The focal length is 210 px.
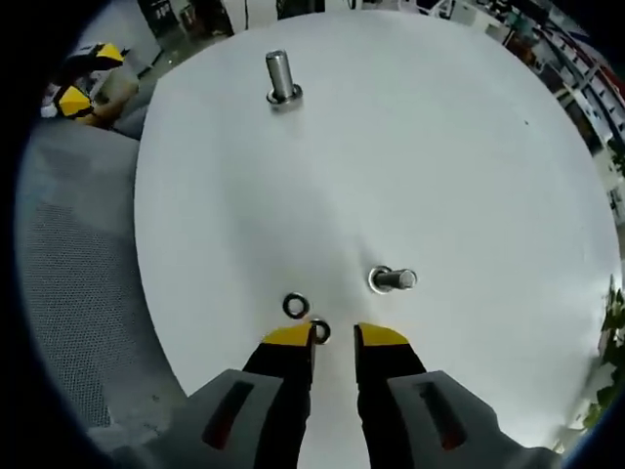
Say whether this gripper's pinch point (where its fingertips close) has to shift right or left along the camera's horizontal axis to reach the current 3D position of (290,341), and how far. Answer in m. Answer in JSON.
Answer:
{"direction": "left", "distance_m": 0.027}

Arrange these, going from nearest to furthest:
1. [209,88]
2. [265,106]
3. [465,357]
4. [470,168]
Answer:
[465,357], [470,168], [265,106], [209,88]

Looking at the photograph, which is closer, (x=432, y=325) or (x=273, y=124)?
(x=432, y=325)

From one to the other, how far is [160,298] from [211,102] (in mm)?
241

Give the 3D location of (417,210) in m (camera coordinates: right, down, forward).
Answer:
(0.073, -0.019, 0.154)

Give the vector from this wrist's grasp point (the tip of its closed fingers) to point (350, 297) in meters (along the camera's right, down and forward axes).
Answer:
(0.006, -0.010, 0.013)

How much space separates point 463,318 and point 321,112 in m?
0.228

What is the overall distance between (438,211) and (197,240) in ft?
0.679

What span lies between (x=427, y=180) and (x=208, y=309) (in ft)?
0.703

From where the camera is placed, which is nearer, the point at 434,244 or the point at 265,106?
the point at 434,244

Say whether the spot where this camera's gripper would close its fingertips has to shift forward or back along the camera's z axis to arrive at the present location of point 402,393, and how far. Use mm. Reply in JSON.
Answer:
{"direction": "back", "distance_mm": 81}

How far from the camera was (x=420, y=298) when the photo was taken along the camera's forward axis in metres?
0.138

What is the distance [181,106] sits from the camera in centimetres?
20.5

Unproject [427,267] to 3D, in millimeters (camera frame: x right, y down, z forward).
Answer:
(77, 26, 143)

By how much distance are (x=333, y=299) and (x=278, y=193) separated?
3.61 inches

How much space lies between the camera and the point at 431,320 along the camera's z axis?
133 mm

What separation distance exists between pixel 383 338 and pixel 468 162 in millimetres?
186

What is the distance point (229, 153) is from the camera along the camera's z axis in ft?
0.571

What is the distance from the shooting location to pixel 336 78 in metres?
0.196

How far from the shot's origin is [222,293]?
0.473 ft

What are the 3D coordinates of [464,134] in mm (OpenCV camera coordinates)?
(154, -111, 173)

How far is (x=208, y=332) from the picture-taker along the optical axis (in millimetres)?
137

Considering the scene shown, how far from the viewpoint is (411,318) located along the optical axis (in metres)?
0.135

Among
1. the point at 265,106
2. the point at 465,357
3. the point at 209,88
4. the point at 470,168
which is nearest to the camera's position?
the point at 465,357

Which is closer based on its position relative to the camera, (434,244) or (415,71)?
(434,244)

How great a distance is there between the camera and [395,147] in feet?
0.553

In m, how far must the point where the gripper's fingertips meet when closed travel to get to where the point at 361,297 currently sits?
0.022
